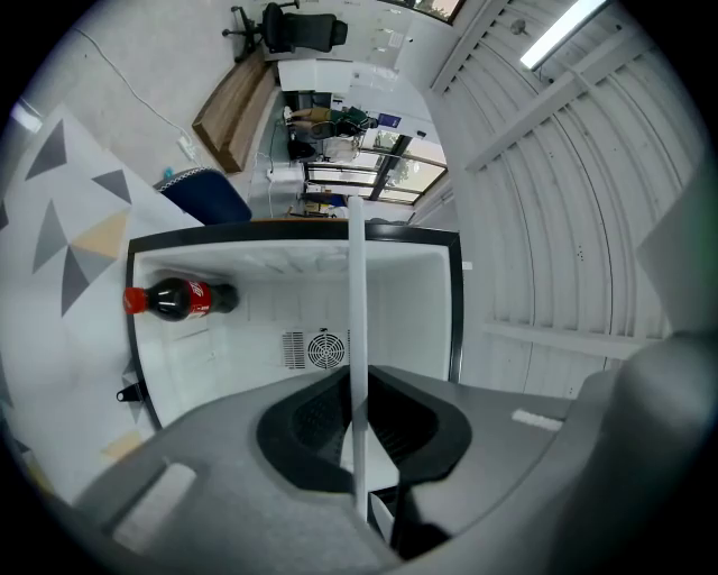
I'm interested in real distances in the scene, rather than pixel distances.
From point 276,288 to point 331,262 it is 18.1 centimetres.
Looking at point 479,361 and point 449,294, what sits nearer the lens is point 449,294.
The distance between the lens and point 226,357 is 31.9 centimetres.
